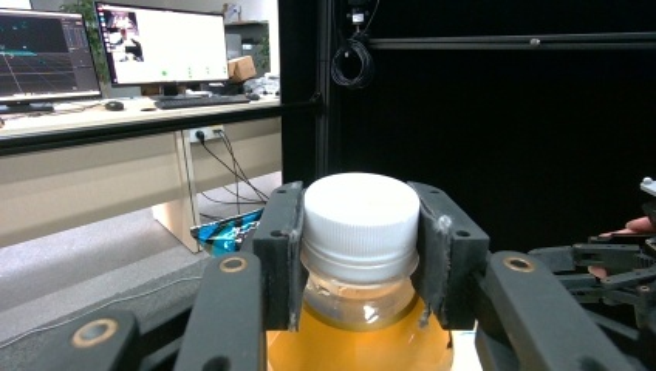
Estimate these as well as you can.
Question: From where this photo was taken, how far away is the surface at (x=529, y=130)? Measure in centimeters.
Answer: It's 102.0cm away.

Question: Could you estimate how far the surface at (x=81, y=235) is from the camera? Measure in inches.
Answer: I'd say 74.1in.

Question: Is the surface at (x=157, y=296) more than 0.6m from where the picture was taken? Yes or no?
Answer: yes

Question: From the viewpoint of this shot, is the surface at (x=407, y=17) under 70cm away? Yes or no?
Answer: no

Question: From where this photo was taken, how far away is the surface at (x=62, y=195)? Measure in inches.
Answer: Close to 49.9in.

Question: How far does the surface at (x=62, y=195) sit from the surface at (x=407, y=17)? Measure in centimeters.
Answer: 143.7cm

